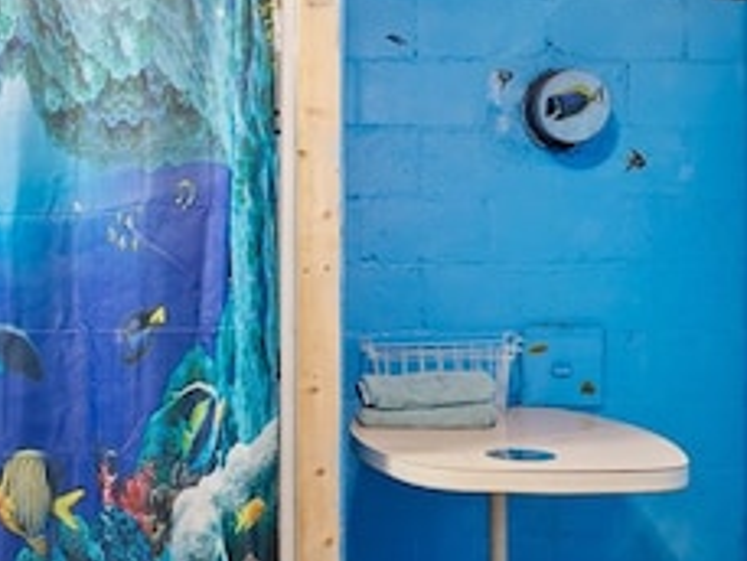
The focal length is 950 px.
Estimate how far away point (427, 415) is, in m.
2.47
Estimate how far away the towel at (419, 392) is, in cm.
250.4
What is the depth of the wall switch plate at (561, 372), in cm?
293.8
